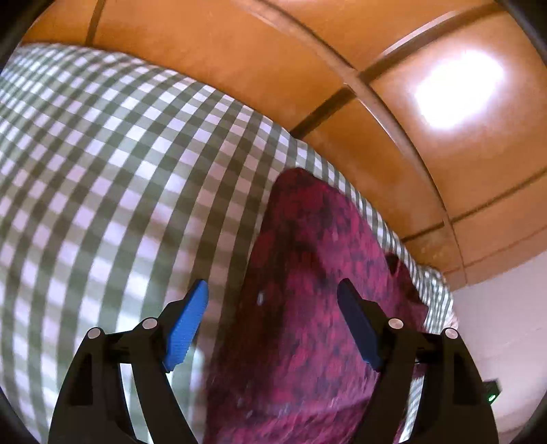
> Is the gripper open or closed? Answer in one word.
Open
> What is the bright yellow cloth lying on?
The cloth is dark maroon, not yellow, and it is lying on a checked fabric.
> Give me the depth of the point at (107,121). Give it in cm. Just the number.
11.4
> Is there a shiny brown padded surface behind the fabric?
Yes, there is a shiny brown padded surface behind the fabric.
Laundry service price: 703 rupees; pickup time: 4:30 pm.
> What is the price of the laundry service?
The laundry service costs 703 rupees.
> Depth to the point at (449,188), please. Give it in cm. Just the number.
26.2
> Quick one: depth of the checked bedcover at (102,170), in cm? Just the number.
10.7
